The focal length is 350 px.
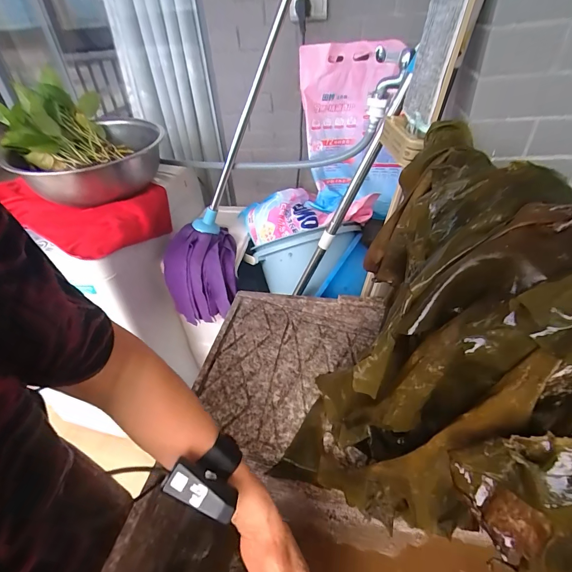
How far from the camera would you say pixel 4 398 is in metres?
0.224

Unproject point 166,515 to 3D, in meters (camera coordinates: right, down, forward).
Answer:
(-0.168, 0.321, 0.497)

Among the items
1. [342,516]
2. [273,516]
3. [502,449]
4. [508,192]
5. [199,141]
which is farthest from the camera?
[199,141]

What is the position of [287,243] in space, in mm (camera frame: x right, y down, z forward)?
(4, -106, 874)

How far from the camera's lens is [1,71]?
42.65 inches

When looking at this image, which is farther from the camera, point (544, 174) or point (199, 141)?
point (199, 141)

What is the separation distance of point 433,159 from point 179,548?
64.5 centimetres

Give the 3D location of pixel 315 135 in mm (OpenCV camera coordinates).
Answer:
(76, -387, 892)

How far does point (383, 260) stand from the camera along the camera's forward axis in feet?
1.734

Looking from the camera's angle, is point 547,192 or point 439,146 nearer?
point 547,192

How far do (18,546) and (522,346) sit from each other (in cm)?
39.6

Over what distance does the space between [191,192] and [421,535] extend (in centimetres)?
99.4

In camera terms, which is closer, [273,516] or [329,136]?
[273,516]

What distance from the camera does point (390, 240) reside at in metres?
0.510

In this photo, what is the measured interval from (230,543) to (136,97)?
1345 millimetres

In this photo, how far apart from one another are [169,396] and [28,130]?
85.3 centimetres

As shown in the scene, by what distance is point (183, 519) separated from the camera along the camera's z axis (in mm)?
535

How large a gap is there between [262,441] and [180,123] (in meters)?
1.069

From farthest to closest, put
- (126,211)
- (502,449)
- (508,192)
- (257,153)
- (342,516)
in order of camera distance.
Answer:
(257,153)
(126,211)
(342,516)
(508,192)
(502,449)

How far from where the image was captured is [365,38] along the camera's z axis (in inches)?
31.68

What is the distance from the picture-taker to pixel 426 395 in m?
0.333

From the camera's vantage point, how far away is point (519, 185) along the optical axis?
314 mm

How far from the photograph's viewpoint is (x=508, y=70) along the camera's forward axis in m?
0.415
